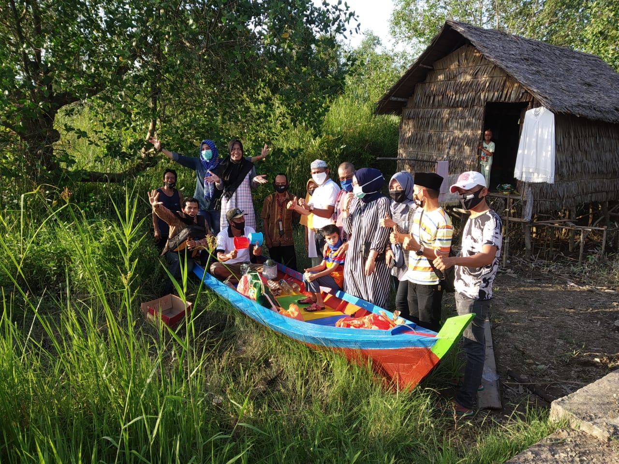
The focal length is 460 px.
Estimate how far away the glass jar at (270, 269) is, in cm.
487.5
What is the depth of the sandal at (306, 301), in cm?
476.2
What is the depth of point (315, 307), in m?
4.57
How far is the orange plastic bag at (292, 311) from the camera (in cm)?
421.1
